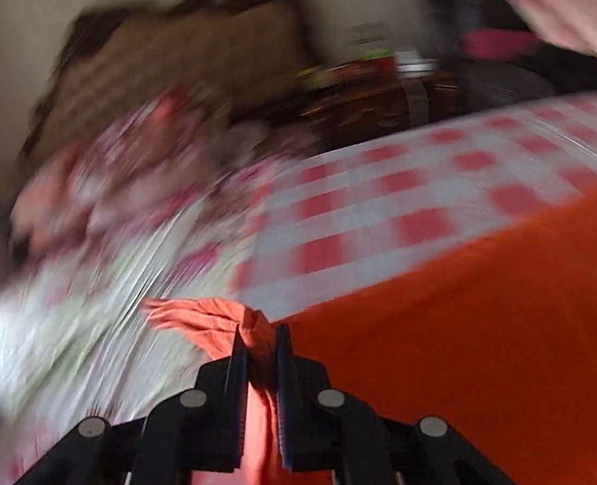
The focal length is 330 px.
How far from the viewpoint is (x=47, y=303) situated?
91.4 centimetres

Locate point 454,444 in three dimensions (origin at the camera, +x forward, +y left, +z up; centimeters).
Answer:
(6.1, -3.8, -4.6)

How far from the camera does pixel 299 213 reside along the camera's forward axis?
46.2 cm

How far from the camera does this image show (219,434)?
0.231ft

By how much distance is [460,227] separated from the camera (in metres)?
0.325

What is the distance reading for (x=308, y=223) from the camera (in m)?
0.434

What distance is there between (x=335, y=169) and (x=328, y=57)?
1.133 m

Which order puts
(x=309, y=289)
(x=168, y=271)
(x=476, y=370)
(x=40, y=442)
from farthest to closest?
1. (x=168, y=271)
2. (x=40, y=442)
3. (x=309, y=289)
4. (x=476, y=370)

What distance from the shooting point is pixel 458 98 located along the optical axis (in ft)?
3.346

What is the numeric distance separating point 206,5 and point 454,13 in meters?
1.067

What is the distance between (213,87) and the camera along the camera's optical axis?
1.429 metres

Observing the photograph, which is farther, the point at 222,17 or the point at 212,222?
the point at 222,17

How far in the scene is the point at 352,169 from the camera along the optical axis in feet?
1.694

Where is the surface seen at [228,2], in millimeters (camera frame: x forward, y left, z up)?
(1188, 284, 1089)

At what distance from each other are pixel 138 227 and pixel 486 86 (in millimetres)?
1216

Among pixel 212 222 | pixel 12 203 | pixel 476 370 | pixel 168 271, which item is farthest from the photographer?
pixel 12 203

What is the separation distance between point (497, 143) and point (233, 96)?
1.304 metres

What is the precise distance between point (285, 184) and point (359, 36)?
46.33 inches

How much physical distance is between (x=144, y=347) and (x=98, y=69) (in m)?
1.591

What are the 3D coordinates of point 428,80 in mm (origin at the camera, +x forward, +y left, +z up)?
(1013, -473, 570)

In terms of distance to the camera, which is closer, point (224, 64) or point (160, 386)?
point (160, 386)

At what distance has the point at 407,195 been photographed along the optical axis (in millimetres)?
406

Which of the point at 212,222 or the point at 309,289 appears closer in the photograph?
the point at 309,289
